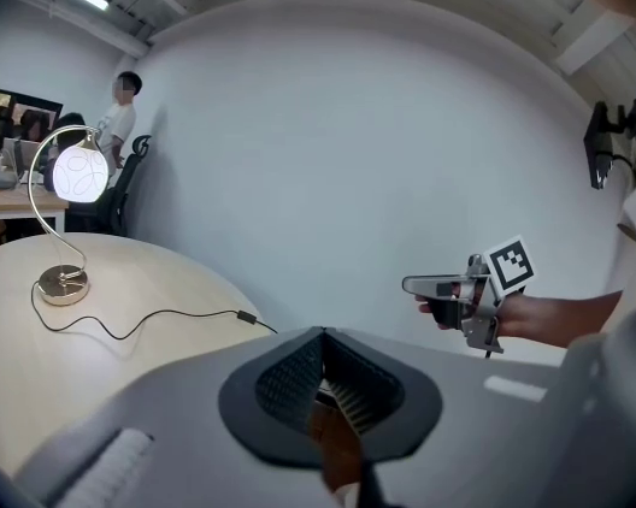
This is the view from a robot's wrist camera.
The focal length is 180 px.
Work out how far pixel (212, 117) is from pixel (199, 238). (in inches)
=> 33.3
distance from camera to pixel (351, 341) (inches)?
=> 3.6
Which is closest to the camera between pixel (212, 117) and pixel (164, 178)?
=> pixel (212, 117)
